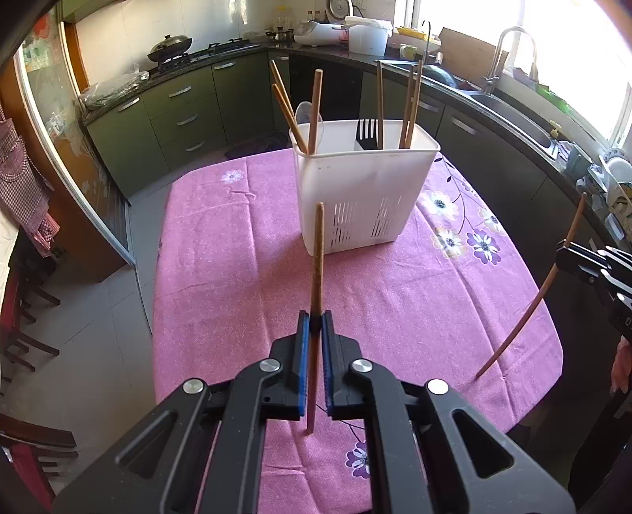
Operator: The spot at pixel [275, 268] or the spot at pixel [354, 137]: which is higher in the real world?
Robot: The spot at pixel [354, 137].
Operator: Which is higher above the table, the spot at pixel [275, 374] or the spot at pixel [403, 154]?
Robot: The spot at pixel [275, 374].
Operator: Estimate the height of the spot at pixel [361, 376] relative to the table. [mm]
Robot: About 185 mm.
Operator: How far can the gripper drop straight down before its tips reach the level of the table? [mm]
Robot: About 139 mm.
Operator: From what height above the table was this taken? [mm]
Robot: About 267 mm.
